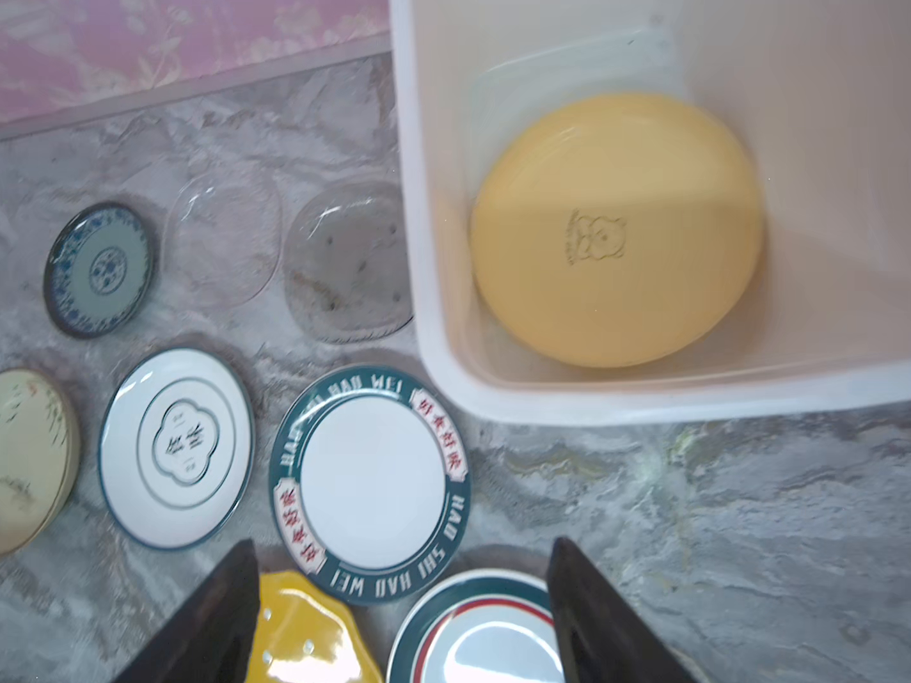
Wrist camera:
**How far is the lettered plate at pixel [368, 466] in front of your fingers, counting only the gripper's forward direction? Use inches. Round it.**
9 inches along the approach axis.

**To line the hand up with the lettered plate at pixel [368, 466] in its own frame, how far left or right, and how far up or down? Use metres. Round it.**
It's 0.03 metres to the left and 0.19 metres down.

